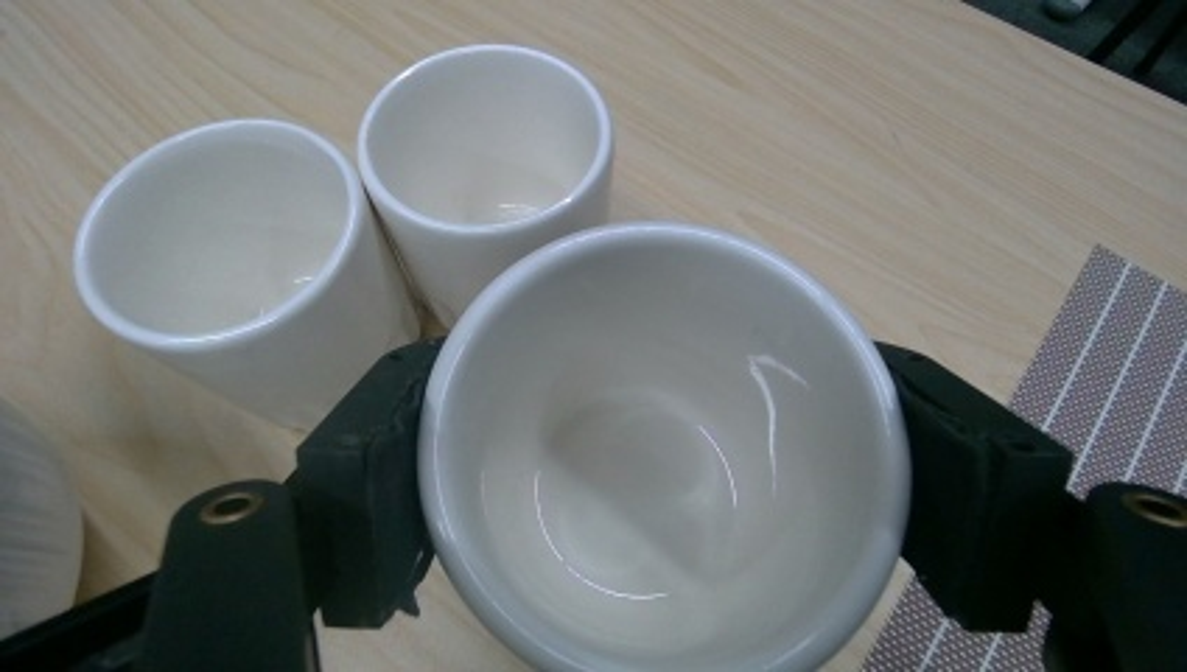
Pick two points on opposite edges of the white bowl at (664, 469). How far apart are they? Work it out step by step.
Actual size ≈ 6.3 cm
Edges: (421, 446), (905, 446)
Size in the image = 905 - 421 = 484 px
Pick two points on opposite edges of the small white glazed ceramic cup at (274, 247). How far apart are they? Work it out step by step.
Actual size ≈ 5.6 cm
Edges: (151, 355), (356, 177)
Size in the image = √((356 - 151)² + (355 - 177)²) = 271 px
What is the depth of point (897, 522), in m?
0.076
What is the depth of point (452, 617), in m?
0.163
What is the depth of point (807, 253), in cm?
21.7
